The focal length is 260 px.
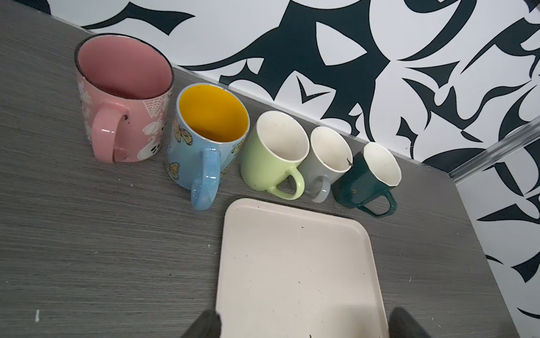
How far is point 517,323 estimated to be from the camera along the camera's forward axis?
56.6 cm

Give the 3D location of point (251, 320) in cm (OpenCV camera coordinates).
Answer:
(-2.1, 17.7, 32.1)

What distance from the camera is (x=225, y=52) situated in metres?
0.505

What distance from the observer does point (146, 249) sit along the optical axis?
1.054 ft

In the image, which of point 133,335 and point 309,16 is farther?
point 309,16

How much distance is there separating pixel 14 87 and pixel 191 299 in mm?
323

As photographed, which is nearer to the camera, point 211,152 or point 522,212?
point 211,152

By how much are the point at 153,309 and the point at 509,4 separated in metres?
0.702

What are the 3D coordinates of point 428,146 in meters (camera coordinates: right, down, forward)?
(0.464, -0.060, 0.697)

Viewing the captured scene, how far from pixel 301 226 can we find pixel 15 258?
1.078ft

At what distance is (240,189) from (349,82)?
1.076ft

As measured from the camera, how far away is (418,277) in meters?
0.475

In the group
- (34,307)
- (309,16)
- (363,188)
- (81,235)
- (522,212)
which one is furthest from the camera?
(522,212)

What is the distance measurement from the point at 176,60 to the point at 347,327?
1.721 feet

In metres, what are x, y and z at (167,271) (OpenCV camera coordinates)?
(-0.117, 0.113, 0.317)

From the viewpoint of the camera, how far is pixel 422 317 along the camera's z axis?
16.95 inches

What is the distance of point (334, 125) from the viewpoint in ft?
2.090

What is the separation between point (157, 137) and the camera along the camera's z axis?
13.69 inches

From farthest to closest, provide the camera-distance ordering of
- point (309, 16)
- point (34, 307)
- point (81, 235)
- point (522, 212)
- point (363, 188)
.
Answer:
point (522, 212) → point (309, 16) → point (363, 188) → point (81, 235) → point (34, 307)

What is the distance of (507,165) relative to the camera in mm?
668

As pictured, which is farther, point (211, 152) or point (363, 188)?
point (363, 188)

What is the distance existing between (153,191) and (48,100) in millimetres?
167

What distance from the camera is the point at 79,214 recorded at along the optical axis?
315mm
